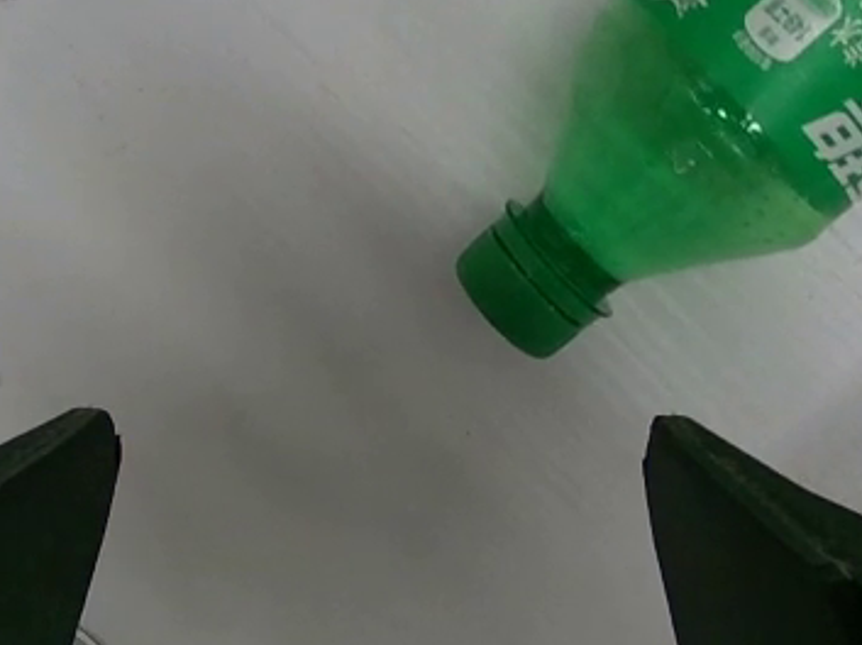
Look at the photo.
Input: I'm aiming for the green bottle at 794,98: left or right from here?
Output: Right.
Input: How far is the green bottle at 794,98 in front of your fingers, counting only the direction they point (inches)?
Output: Around 2.0 inches forward.
